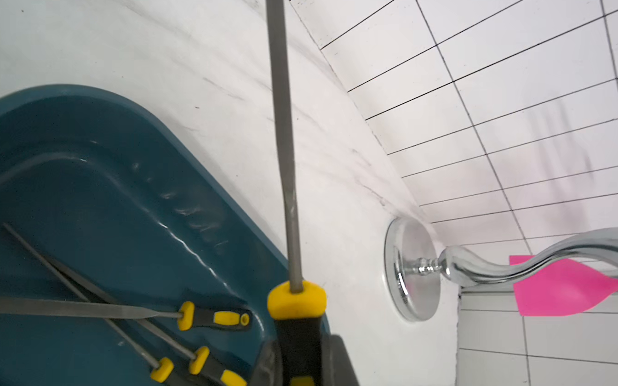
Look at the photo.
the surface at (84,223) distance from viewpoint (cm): 17.7
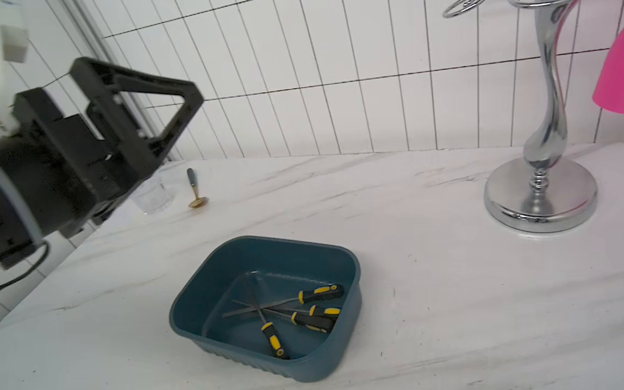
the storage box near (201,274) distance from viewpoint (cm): 54.1
